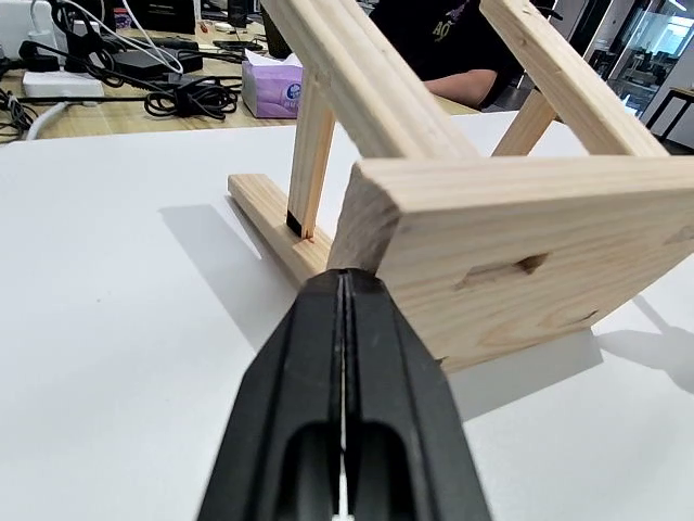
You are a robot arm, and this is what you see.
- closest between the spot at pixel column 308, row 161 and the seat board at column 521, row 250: The seat board at column 521, row 250.
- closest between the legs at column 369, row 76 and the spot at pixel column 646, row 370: The legs at column 369, row 76.
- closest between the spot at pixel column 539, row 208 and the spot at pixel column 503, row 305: The spot at pixel column 539, row 208.
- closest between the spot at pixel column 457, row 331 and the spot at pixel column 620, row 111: The spot at pixel column 457, row 331.
